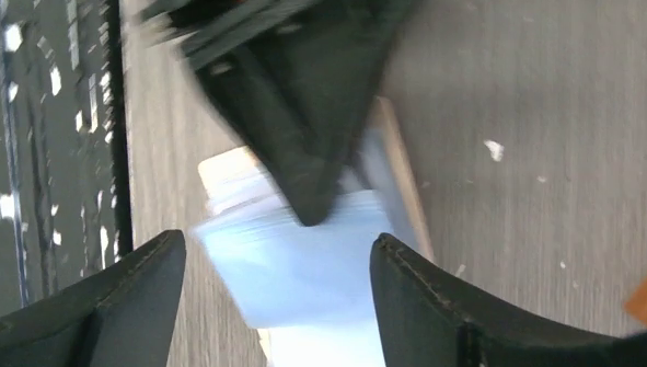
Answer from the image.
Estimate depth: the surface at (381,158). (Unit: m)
0.214 metres.
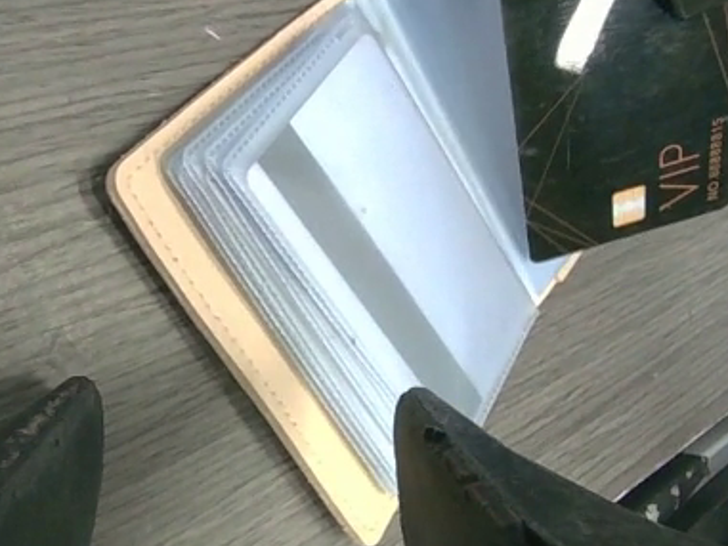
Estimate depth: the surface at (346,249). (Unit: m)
0.176 metres.
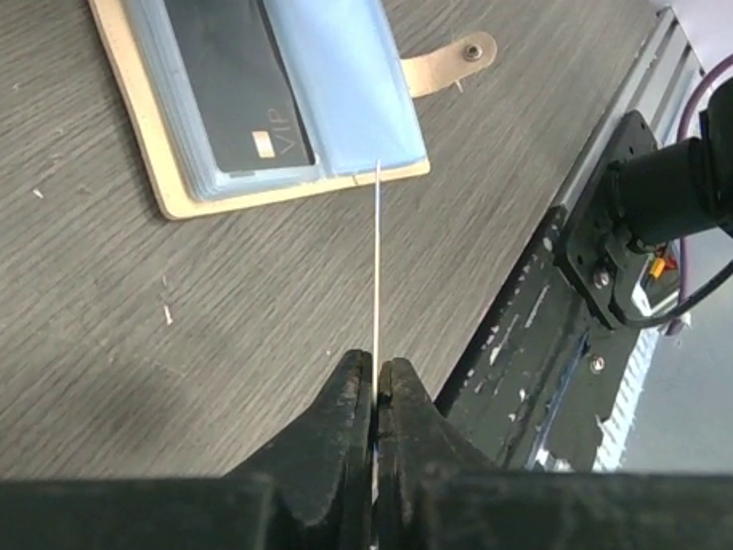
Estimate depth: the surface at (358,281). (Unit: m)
0.311 metres.
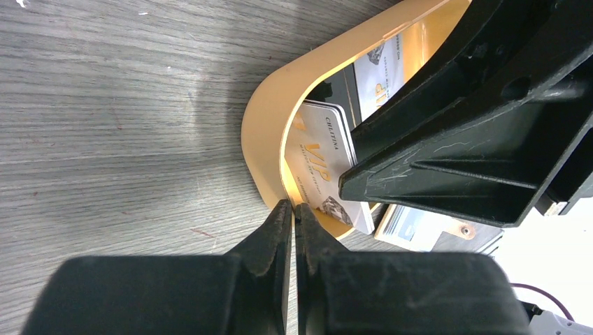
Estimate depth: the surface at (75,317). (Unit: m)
0.030 metres.
